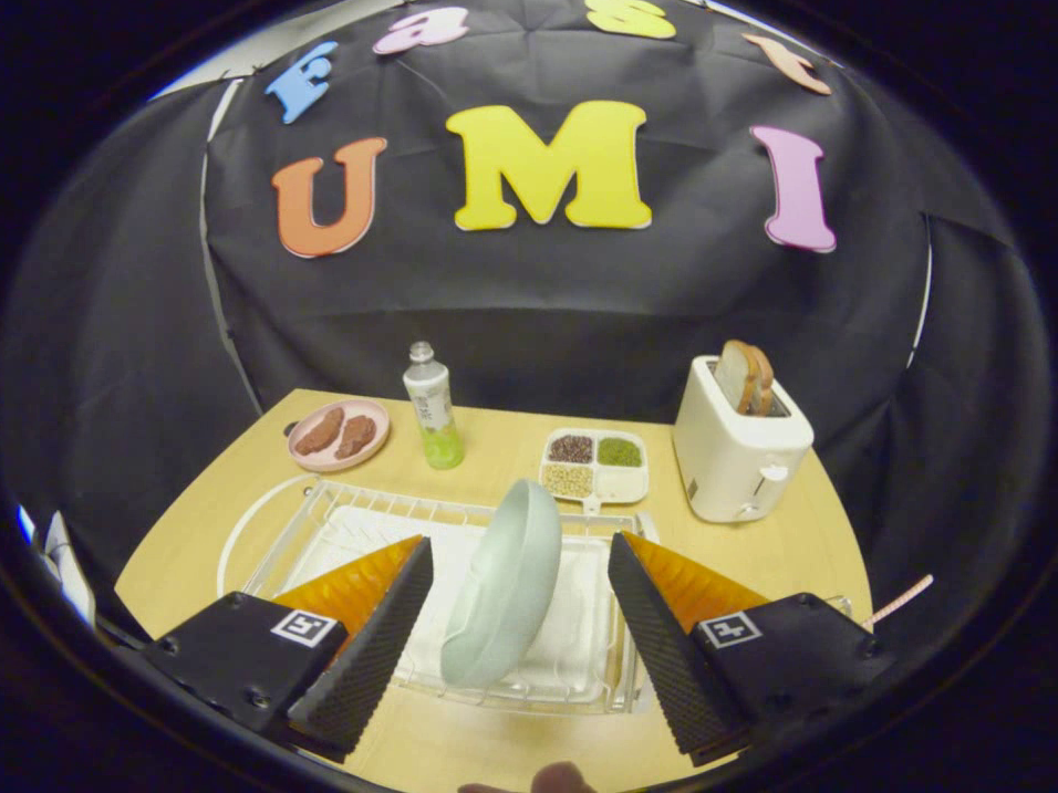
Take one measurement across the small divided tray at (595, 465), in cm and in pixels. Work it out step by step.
Actual size ~ 16.4 cm
Edges: (540, 467), (649, 475)
Apparent size = sqrt((649 - 540)**2 + (475 - 467)**2) = 109 px
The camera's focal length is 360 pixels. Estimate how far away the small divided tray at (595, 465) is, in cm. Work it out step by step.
Distance from the camera = focal length * actual size / apparent size = 360 * 16.4 / 109 = 54.2 cm
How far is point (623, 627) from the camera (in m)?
0.287
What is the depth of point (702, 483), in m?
0.404
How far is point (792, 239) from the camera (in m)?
0.448
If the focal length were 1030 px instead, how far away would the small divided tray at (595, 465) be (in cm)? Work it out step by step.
Distance from the camera = focal length * actual size / apparent size = 1030 * 16.4 / 109 = 155.0 cm
